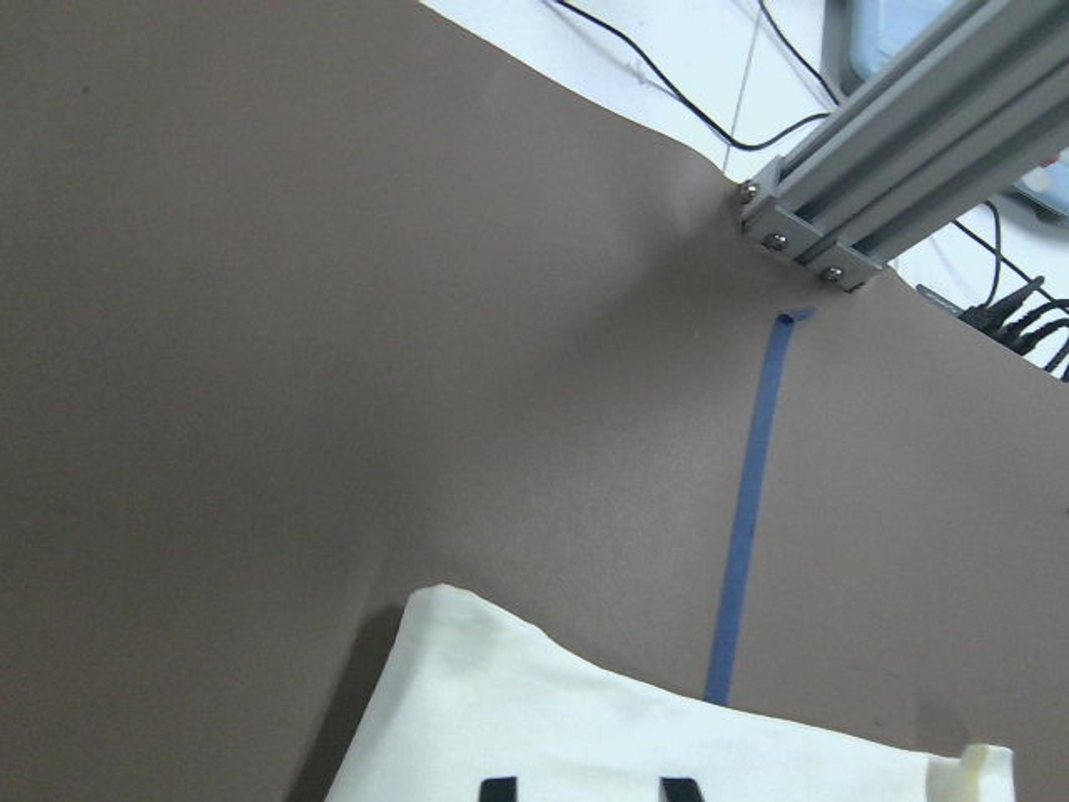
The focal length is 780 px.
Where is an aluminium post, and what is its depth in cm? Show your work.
Pixel: (901, 132)
Opposite edges: (873, 79), (981, 202)
Span in the image = sqrt((981 - 873)^2 + (202 - 79)^2) = 164 px
Real span ≈ 6.5 cm
Depth = focal length * real span / span in the image = 780 * 6.5 / 164 = 30.9 cm
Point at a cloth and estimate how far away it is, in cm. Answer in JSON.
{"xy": [587, 736], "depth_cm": 24.5}
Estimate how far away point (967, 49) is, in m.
0.262
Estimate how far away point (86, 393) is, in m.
0.223
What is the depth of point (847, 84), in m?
0.618
